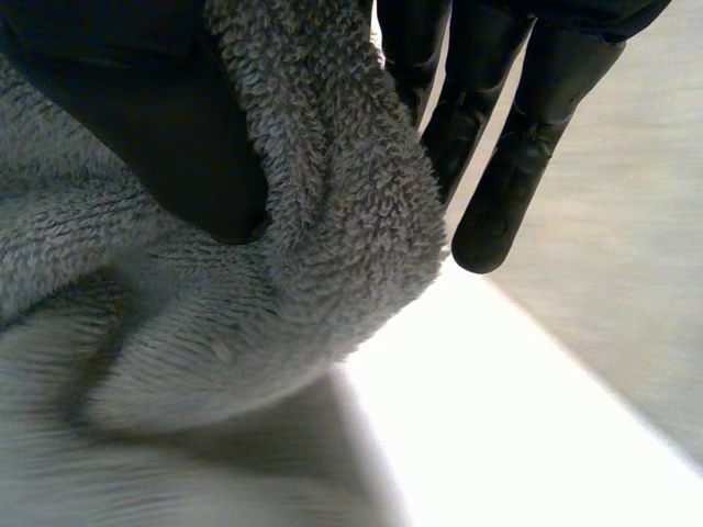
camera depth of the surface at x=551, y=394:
39.4 centimetres
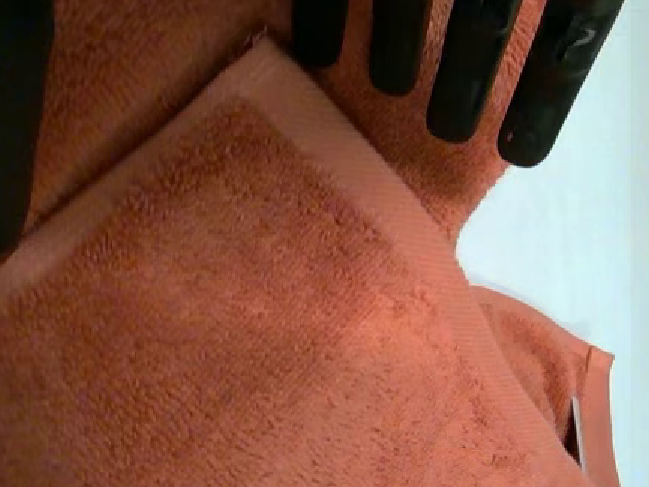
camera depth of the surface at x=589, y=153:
41.7 centimetres
